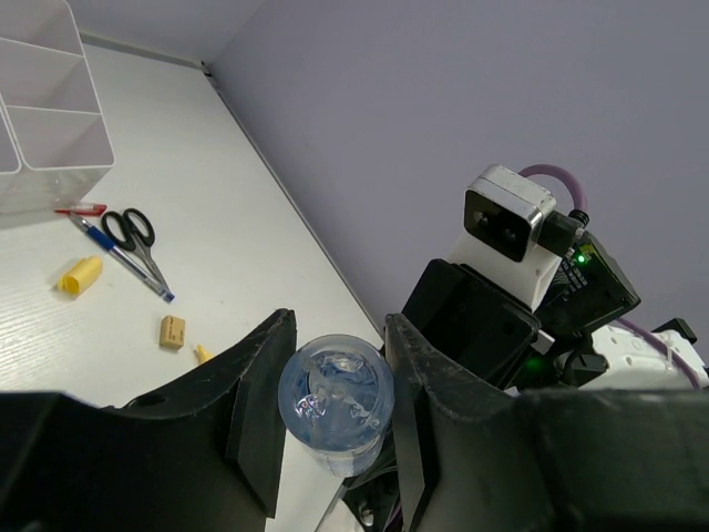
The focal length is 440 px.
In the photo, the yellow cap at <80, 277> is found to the left of the gripper.
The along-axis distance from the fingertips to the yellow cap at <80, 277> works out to 169 mm.
